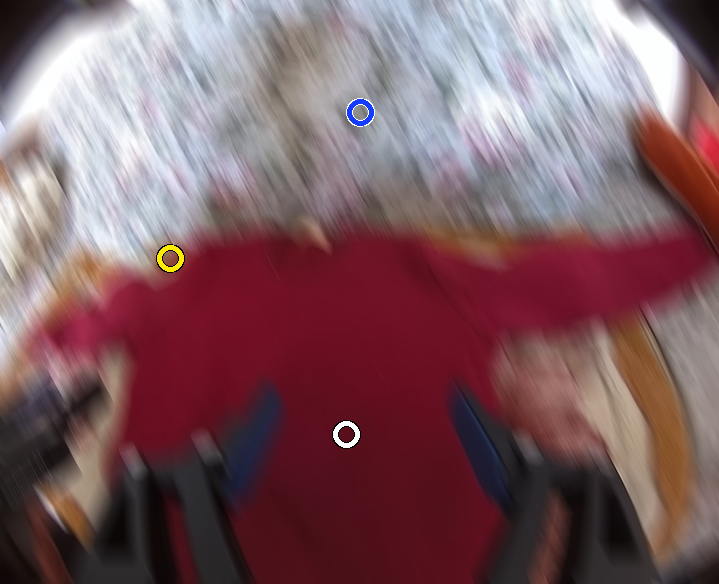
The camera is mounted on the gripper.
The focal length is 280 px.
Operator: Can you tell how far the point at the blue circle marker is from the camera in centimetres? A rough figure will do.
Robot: 29
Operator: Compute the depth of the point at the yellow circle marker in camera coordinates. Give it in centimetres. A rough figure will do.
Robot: 37
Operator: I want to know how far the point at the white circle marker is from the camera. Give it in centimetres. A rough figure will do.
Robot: 18
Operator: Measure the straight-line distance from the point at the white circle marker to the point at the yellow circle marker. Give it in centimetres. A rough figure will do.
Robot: 39
